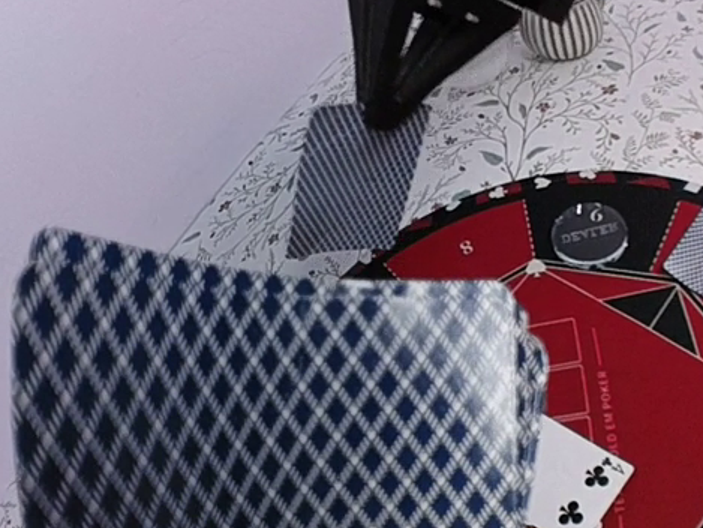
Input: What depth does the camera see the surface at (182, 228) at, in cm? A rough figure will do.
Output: 63 centimeters.
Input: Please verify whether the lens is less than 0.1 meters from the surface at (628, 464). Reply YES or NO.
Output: NO
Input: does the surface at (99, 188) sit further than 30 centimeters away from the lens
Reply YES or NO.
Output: YES
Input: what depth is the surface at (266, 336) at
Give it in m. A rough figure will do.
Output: Close to 0.05 meters.
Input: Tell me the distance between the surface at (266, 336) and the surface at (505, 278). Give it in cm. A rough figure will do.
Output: Looks like 35 centimeters.
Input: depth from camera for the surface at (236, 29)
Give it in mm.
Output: That's 636 millimeters.
